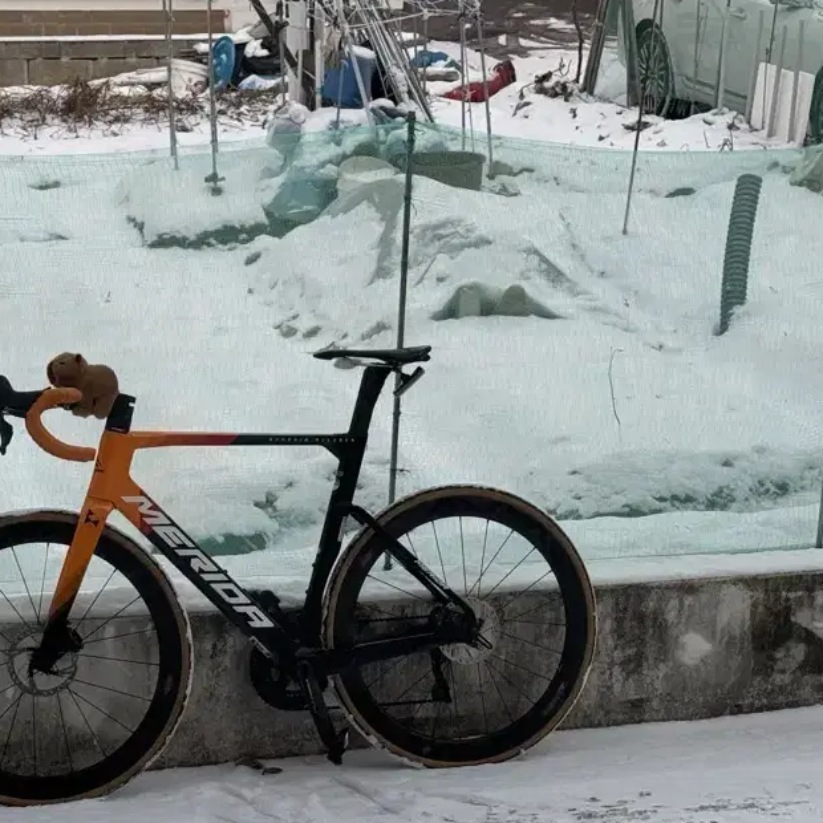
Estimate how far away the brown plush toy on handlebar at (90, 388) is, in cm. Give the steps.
Opposite edges: (47, 380), (118, 380)
Real size ≈ 19.6 cm
Size in the image = 118 - 47 = 71 px
Focal length ≈ 1730 px
Depth = focal length × real size / size in the image = 1730 × 19.6 / 71 = 477.6 cm
